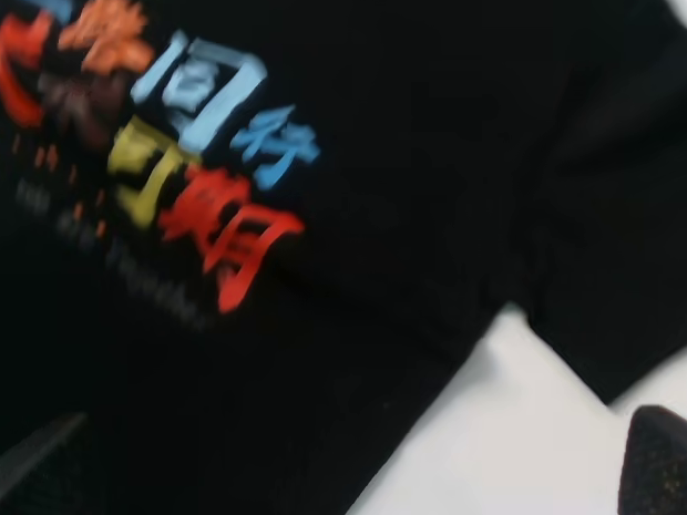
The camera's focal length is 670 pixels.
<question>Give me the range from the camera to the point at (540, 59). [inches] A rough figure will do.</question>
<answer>15 in</answer>
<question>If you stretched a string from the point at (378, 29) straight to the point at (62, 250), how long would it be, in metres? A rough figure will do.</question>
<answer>0.21 m</answer>
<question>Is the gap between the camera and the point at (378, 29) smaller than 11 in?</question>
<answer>no</answer>
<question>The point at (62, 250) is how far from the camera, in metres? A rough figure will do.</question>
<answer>0.35 m</answer>
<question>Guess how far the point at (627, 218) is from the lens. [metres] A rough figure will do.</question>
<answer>0.35 m</answer>
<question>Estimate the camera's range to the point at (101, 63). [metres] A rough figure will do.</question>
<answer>0.37 m</answer>
